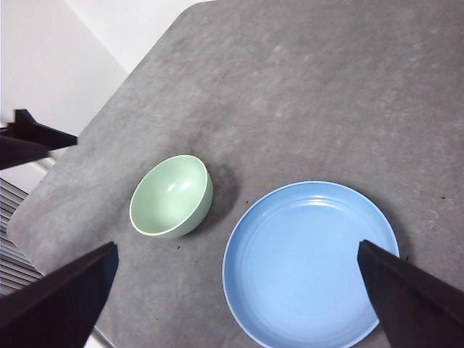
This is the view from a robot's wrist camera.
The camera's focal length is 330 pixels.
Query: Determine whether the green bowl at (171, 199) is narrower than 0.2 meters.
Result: Yep.
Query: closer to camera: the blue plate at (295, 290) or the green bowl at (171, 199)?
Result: Between the green bowl at (171, 199) and the blue plate at (295, 290), the nearer to the camera turns out to be the blue plate.
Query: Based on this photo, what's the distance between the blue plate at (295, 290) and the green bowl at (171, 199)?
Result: A straight line from the blue plate at (295, 290) to the green bowl at (171, 199) would be 10 inches long.
